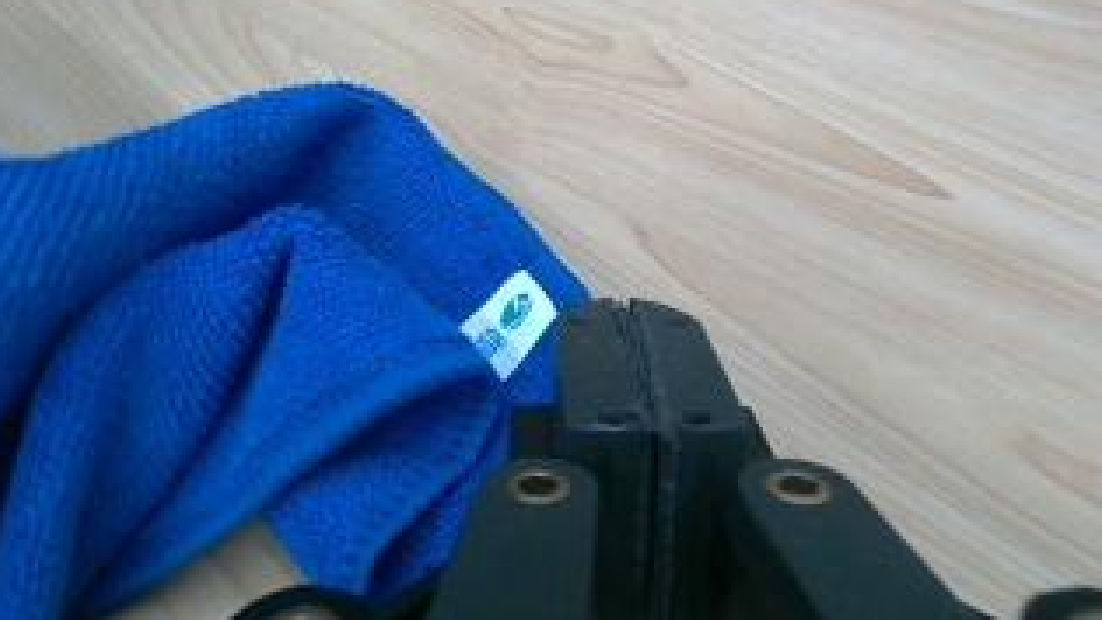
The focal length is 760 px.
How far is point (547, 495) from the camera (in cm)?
7.1
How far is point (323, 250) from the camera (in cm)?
11.6
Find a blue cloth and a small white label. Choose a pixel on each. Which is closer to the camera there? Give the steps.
Blue cloth: pixel (145, 355), depth ≈ 10.6 cm
Small white label: pixel (509, 324), depth ≈ 13.3 cm
Depths: 10.6 < 13.3
Closer: blue cloth
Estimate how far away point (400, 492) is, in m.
0.11
